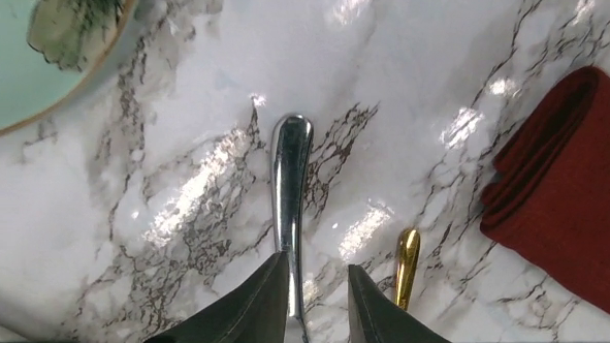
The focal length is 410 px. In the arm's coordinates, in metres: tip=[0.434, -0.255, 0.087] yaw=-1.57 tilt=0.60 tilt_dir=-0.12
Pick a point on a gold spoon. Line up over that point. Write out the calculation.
Gold spoon: at (410, 238)
Going straight down, the gripper lands at: (309, 224)
Offset right in the picture ~ 0.054 m
Offset up in the picture ~ -0.009 m
Picture right, in the arm's axes = (cos(yaw), sin(yaw)) = (cos(-1.57), sin(-1.57)) = (0.001, -1.000)
Picture up, in the arm's axes = (-sin(yaw), cos(yaw)) = (1.000, 0.001)
Move = offset right * picture right + offset up * picture up = 0.054 * (0.001, -1.000) + (-0.009) * (1.000, 0.001) = (-0.009, -0.054) m
Target = tip + move = (0.434, -0.255) + (-0.009, -0.054) = (0.425, -0.309) m
Length of the move = sqrt((-0.009)**2 + (-0.054)**2) = 0.055 m
Lined up before moving (within 0.02 m)? 0.055 >= 0.02, so no
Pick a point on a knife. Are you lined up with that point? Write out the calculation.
Knife: at (293, 131)
Going straight down, the gripper lands at: (309, 224)
Offset right in the picture ~ -0.007 m
Offset up in the picture ~ 0.047 m
Picture right, in the arm's axes = (cos(yaw), sin(yaw)) = (cos(-1.57), sin(-1.57)) = (0.001, -1.000)
Picture up, in the arm's axes = (-sin(yaw), cos(yaw)) = (1.000, 0.001)
Move = offset right * picture right + offset up * picture up = -0.007 * (0.001, -1.000) + 0.047 * (1.000, 0.001) = (0.047, 0.007) m
Target = tip + move = (0.434, -0.255) + (0.047, 0.007) = (0.481, -0.248) m
Length of the move = sqrt(0.047**2 + 0.007**2) = 0.048 m
Lined up (within 0.02 m)? 0.048 >= 0.02, so no
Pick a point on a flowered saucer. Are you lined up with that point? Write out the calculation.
Flowered saucer: at (64, 18)
Going straight down, the gripper lands at: (309, 224)
Offset right in the picture ~ -0.096 m
Offset up in the picture ~ 0.093 m
Picture right, in the arm's axes = (cos(yaw), sin(yaw)) = (cos(-1.57), sin(-1.57)) = (0.001, -1.000)
Picture up, in the arm's axes = (-sin(yaw), cos(yaw)) = (1.000, 0.001)
Move = offset right * picture right + offset up * picture up = -0.096 * (0.001, -1.000) + 0.093 * (1.000, 0.001) = (0.093, 0.096) m
Target = tip + move = (0.434, -0.255) + (0.093, 0.096) = (0.527, -0.159) m
Length of the move = sqrt(0.093**2 + 0.096**2) = 0.134 m
Lined up (within 0.02 m)? 0.134 >= 0.02, so no
